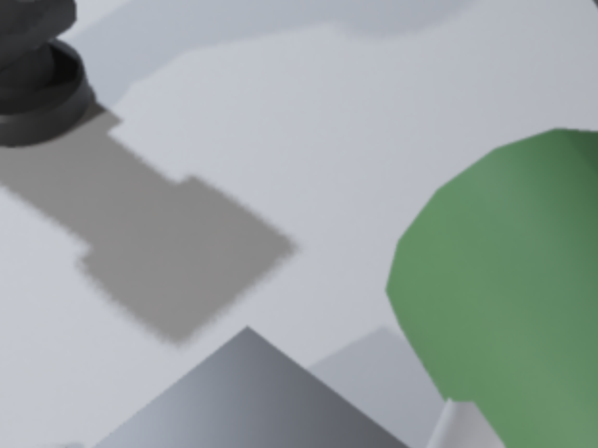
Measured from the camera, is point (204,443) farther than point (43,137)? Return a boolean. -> False
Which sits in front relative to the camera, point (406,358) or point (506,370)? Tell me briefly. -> Point (506,370).
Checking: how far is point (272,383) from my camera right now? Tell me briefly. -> Roughly 84.7 cm from the viewpoint.
